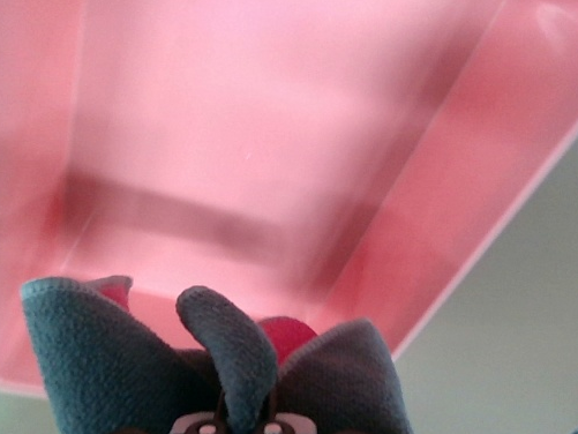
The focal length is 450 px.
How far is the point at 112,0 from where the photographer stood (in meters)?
0.241

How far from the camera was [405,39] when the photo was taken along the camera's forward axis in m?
0.265

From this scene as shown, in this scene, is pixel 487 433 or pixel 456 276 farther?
pixel 487 433

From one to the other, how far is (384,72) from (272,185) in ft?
0.339

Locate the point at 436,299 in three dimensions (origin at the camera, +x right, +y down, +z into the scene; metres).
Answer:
(0.083, 0.047, 0.250)

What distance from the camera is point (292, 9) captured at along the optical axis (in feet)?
0.826

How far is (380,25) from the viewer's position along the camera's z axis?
0.260 m

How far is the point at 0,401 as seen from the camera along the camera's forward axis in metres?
0.432

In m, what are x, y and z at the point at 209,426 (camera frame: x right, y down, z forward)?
(-0.021, 0.056, 0.117)

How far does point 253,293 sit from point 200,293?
0.224 meters

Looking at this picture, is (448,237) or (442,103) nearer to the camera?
(448,237)

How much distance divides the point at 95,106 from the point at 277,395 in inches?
8.58

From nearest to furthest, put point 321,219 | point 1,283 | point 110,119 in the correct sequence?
point 1,283 < point 110,119 < point 321,219

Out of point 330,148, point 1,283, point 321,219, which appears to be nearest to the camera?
point 1,283

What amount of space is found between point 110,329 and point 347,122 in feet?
0.668

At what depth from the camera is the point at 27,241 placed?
267mm

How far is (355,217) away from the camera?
13.21 inches

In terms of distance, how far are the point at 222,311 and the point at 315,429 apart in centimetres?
4.6

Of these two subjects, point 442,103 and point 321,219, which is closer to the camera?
point 442,103

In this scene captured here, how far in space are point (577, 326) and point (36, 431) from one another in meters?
0.565

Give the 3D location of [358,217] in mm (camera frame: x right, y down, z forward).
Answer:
(52, 1, 336)

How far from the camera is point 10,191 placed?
0.735 feet

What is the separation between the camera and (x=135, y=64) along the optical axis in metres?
0.261
